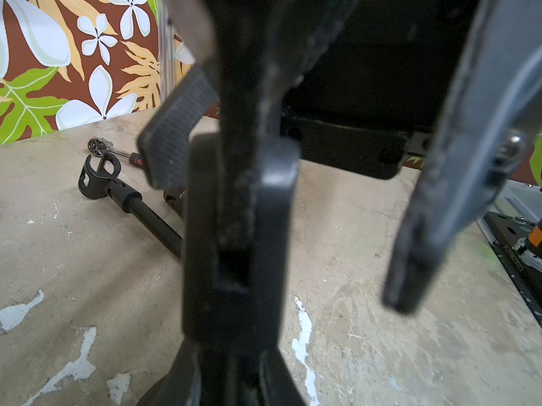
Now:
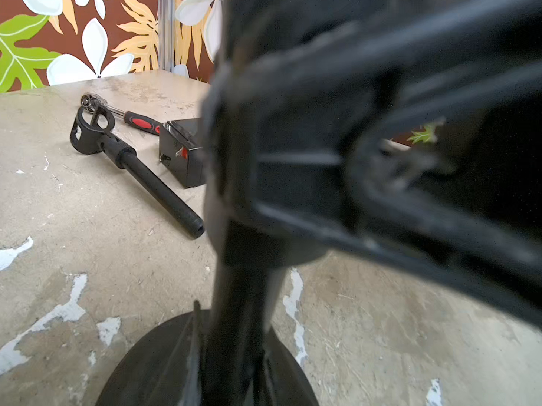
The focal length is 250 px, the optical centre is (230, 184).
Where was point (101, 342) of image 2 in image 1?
[112, 401]
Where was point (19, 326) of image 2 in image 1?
[31, 388]
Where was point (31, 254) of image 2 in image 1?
[42, 308]
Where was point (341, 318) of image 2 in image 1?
[353, 361]
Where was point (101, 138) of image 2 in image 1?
[108, 184]
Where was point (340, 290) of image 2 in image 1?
[349, 329]
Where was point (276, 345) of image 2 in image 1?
on the gripper
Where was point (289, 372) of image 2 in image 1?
on the gripper
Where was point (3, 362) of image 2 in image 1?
out of view
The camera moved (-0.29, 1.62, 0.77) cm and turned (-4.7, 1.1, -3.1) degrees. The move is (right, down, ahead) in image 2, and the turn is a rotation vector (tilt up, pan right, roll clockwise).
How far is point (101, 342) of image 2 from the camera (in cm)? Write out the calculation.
Same point in image 1: (112, 401)
Lens distortion: small, but non-square pixels can throw off triangulation
Depth ~ 14.6 cm
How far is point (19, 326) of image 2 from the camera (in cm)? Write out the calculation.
Same point in image 1: (31, 388)
Lens distortion: small, but non-square pixels can throw off triangulation
Depth ~ 14.6 cm
